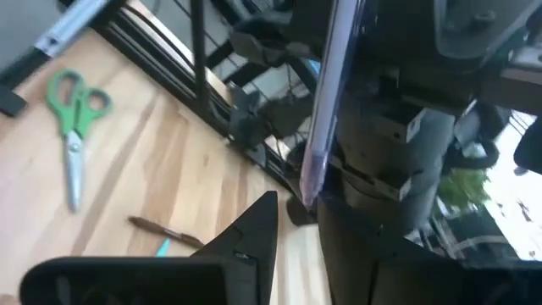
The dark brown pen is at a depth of 361 mm.
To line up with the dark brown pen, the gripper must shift left.
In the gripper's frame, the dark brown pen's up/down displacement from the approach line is 158 mm down.
